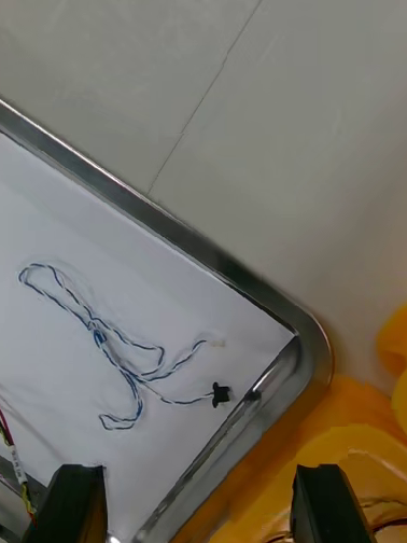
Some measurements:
point (10, 200) camera range - 10.3 inches
additional distance point (71, 423) beyond point (254, 286) - 2.4 inches
point (10, 200) → point (71, 423) length - 6.1 inches
closer one (point (396, 14), point (38, 58)) - Point (396, 14)
